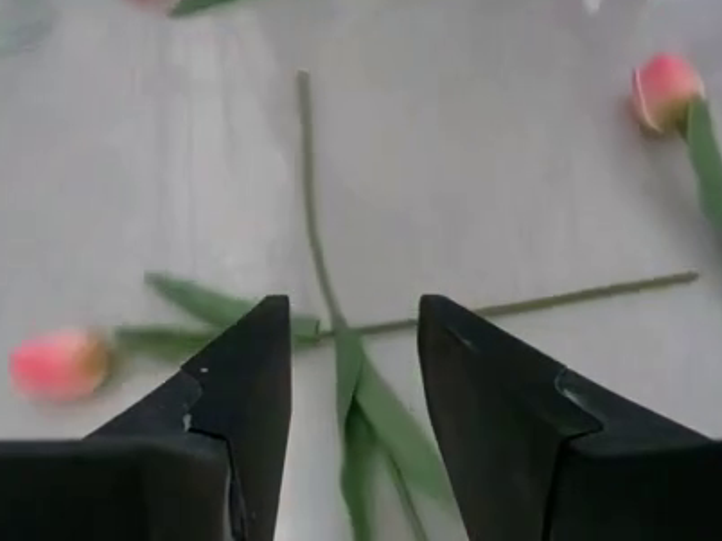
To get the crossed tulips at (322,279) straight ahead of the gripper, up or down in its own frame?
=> down
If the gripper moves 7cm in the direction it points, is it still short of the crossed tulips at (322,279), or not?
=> yes
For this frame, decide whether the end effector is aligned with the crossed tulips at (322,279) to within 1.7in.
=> no
